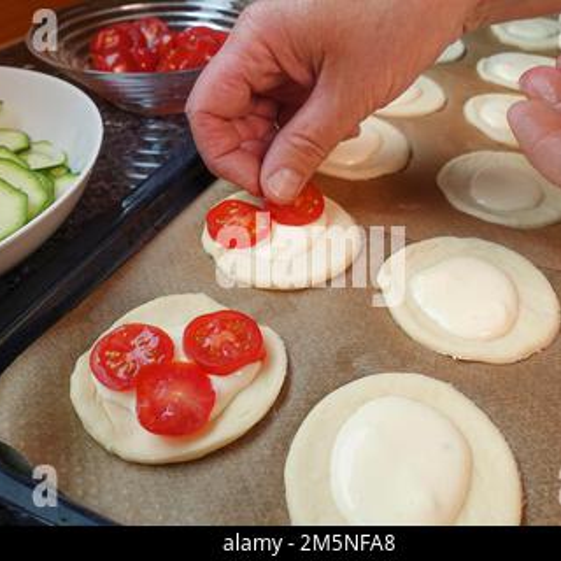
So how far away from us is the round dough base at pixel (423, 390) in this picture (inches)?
13.6 inches
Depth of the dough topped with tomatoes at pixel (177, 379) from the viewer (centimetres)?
32.6 centimetres
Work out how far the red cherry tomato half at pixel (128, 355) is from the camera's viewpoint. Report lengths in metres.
0.336 metres
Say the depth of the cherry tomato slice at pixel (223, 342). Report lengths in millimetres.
340 millimetres
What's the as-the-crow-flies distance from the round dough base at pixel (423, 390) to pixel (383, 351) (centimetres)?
2.6 centimetres
